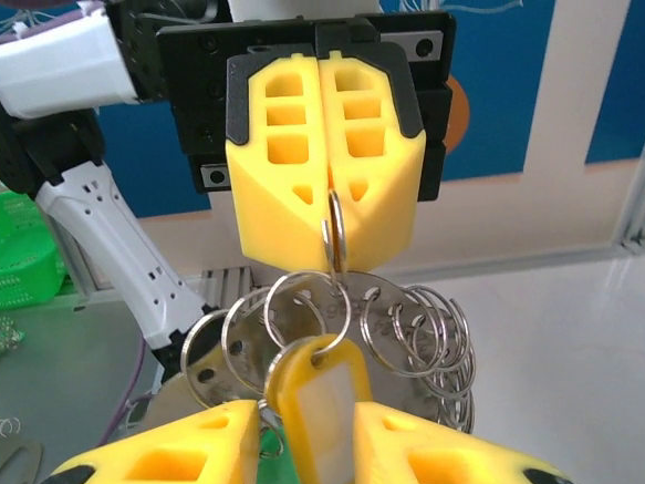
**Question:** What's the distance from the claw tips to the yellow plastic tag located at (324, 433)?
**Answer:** 0.8 cm

